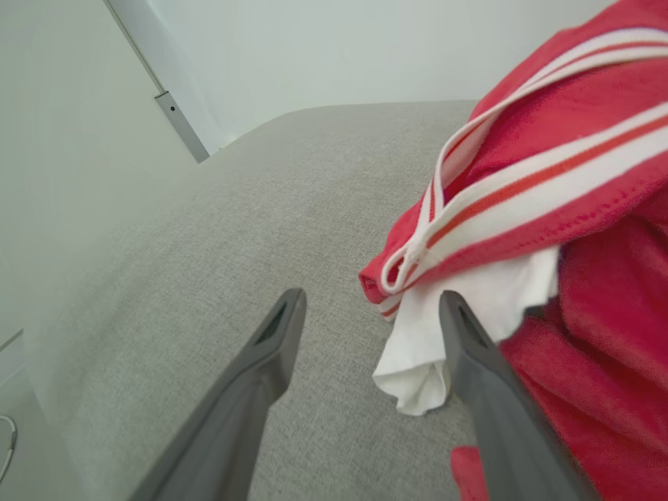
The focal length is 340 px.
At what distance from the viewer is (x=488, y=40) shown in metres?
0.458

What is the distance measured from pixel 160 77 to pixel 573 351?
1160 millimetres

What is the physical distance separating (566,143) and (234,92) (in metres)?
1.002

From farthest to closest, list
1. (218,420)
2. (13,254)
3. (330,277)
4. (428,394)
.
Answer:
(13,254) → (330,277) → (428,394) → (218,420)

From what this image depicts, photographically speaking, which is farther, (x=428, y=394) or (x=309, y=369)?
(x=309, y=369)

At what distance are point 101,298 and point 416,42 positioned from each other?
0.542 m

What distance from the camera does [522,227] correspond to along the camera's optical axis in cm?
8.4

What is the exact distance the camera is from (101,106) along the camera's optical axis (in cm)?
88.2

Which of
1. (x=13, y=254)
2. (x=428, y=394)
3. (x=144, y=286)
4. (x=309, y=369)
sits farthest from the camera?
(x=13, y=254)

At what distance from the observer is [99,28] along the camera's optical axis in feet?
2.713

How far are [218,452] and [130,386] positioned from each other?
0.188 metres

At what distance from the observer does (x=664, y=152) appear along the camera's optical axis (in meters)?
0.065

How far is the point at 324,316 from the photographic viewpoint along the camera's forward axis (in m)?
0.187

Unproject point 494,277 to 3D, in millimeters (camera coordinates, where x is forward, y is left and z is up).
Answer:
(101, -49, -9)

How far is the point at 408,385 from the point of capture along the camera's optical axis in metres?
0.128

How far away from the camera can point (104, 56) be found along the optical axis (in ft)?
2.799

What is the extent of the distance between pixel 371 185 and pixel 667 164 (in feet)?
0.663

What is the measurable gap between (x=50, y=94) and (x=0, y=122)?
0.401 ft

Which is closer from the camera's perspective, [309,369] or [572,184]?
[572,184]

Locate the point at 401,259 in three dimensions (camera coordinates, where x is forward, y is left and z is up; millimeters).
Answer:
(113, -23, -3)

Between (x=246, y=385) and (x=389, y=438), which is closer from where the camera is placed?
(x=246, y=385)

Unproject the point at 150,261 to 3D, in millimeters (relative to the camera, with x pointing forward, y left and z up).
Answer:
(309, 154, -10)

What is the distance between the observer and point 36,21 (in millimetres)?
741
